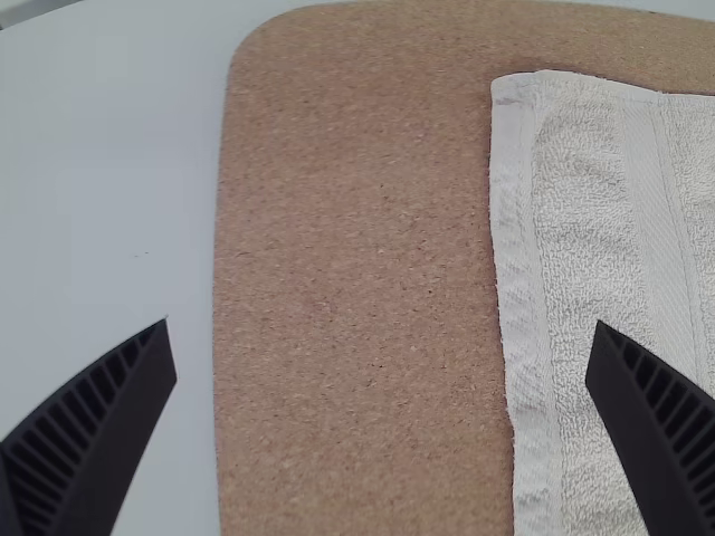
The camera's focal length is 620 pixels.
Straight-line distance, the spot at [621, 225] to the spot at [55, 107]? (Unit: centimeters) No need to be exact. 28
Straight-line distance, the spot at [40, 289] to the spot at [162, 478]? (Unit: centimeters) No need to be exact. 10
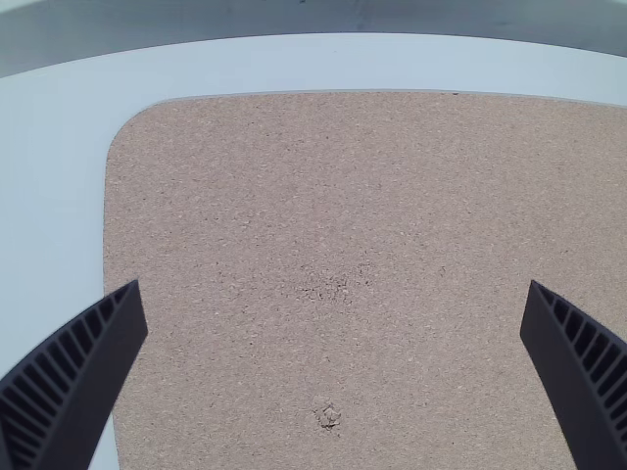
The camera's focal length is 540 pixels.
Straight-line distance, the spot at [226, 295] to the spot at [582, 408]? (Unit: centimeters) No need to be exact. 22
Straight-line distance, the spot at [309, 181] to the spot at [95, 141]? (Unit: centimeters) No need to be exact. 14
